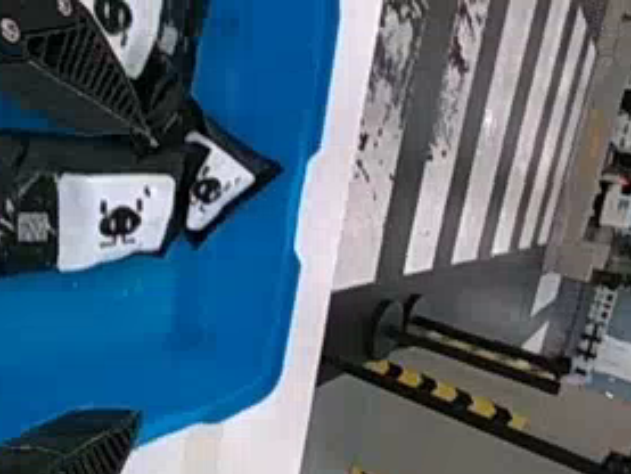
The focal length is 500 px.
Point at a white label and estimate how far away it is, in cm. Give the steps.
Position in the image: (115, 206)
Edge pixels: (60, 222), (169, 222)
Span in pixels = 169 - 60 = 109 px
True span ≈ 6.5 cm
Depth = focal length · true span / span in pixels = 500 · 6.5 / 109 = 29.8 cm
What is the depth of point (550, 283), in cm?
693.5
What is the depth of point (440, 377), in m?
2.556
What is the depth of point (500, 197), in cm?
379.7
